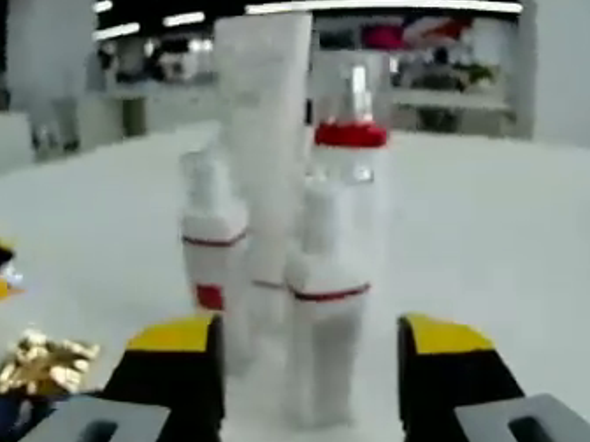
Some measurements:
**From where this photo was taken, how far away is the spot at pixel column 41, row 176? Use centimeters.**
56.6 cm

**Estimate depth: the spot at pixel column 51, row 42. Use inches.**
121.6 in

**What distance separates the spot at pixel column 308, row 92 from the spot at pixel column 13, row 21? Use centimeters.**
482.6 cm

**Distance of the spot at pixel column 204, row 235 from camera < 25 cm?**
yep

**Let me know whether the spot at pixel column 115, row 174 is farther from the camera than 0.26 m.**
yep

